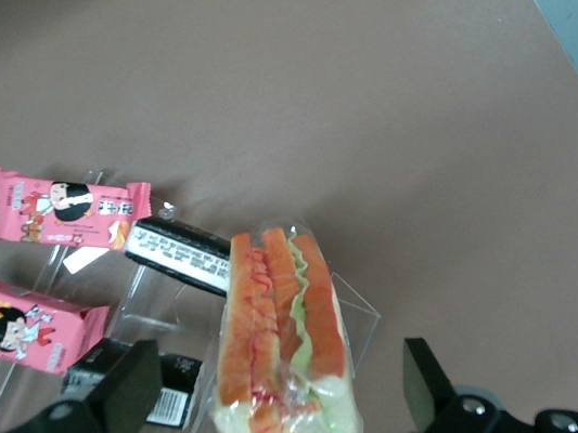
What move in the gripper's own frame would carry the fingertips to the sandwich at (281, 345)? Left 0.2cm / down 0.4cm / forward 0.5cm
